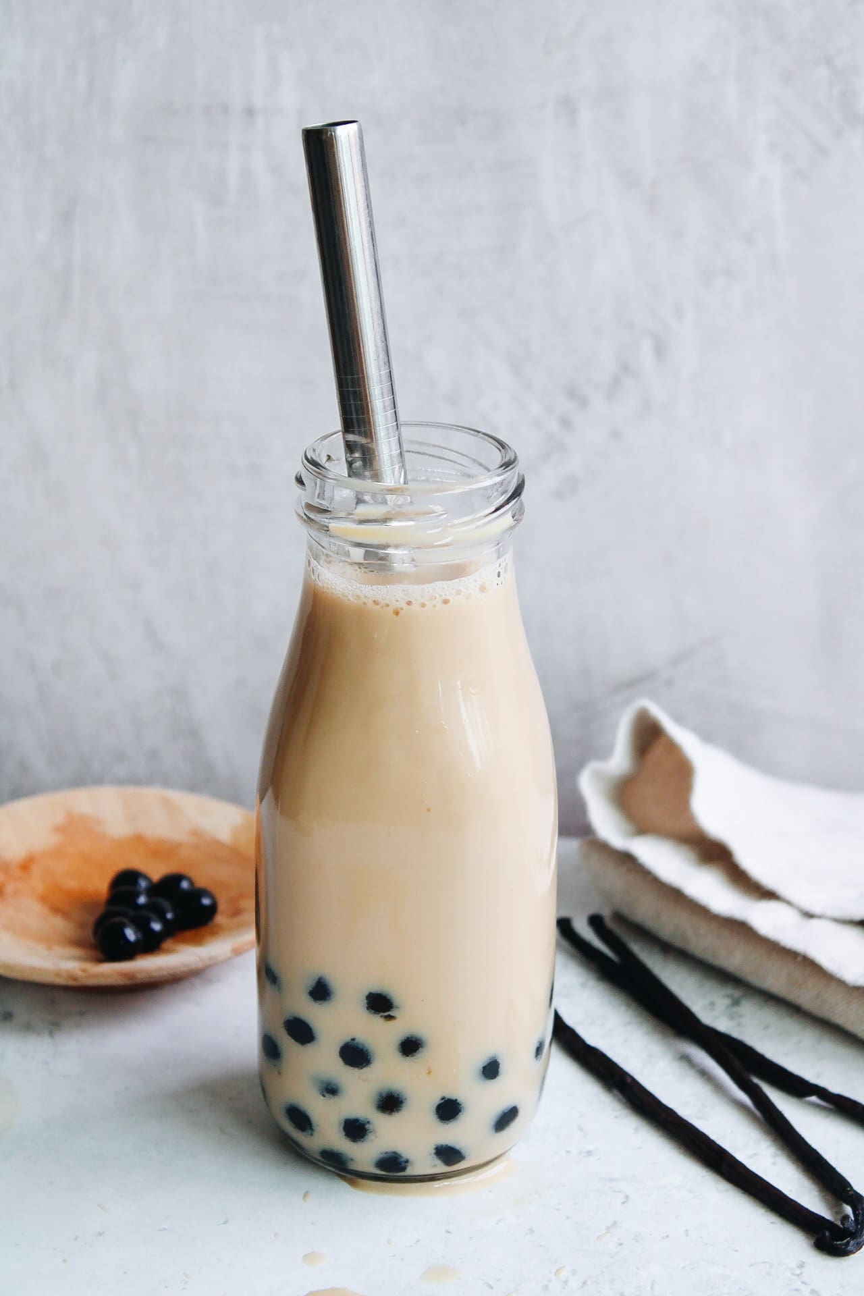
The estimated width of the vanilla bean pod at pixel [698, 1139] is 0.5 centimeters.
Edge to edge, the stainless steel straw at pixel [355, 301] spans 1.0 centimeters.
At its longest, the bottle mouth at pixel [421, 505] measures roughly 4.3 centimeters.
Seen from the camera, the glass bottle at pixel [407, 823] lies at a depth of 36.1 centimeters.
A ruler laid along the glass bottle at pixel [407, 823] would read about 14.9 centimeters.
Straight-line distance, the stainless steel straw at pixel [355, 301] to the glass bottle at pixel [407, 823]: 10.0 centimeters.
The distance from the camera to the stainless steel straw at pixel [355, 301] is 35.0 centimeters.
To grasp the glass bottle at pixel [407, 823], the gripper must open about 5.9 centimeters.
